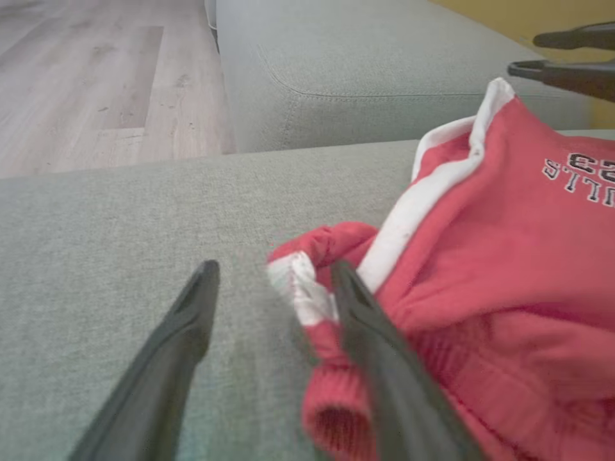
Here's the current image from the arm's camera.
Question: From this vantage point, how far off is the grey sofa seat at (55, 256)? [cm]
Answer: Somewhere near 13.5 cm.

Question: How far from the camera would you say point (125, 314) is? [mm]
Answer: 116 mm, roughly.

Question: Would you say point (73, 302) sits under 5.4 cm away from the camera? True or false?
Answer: False.

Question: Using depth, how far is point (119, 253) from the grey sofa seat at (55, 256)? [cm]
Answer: Roughly 3.1 cm in a straight line.

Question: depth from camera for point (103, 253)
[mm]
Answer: The depth is 139 mm.

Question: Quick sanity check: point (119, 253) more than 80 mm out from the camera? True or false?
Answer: True.

